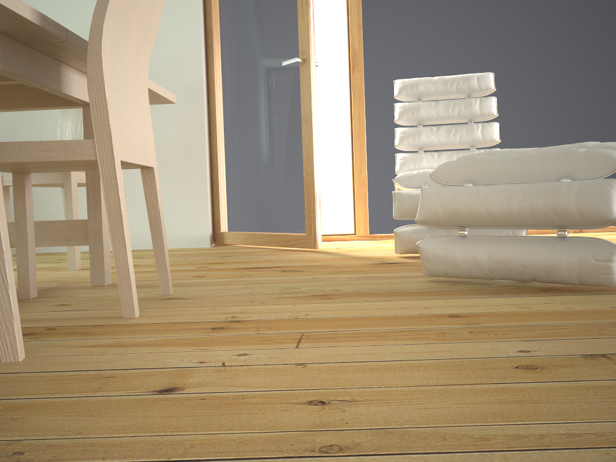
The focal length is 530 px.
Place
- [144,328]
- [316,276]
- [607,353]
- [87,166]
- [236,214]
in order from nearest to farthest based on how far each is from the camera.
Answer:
[607,353], [144,328], [87,166], [316,276], [236,214]

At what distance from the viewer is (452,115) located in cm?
299

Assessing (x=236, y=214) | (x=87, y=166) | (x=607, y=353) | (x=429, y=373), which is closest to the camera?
(x=429, y=373)

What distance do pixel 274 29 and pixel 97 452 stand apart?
2.72 m

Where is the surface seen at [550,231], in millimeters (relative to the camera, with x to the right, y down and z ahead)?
(1563, 105, 3443)

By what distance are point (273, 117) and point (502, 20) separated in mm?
1662

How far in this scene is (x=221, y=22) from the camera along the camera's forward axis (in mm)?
3331

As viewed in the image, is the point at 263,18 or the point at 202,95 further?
the point at 202,95

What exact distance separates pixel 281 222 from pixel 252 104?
2.40ft

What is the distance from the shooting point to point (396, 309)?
1292 mm

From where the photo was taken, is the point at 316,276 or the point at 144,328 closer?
the point at 144,328

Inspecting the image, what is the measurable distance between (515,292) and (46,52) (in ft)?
4.85

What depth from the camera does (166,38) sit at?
332cm

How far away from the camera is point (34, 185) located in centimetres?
250

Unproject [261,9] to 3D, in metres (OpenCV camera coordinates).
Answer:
(-0.27, -1.18, 3.05)

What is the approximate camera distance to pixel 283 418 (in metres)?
0.67

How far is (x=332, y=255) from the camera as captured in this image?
8.46 feet

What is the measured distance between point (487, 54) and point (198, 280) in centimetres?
252

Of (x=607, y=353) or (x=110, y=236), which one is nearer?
(x=607, y=353)

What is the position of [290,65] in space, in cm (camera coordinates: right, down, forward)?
(-10, -81, 290)

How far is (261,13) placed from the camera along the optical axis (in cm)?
305

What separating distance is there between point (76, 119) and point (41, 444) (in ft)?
8.12

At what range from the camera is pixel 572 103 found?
11.3 feet
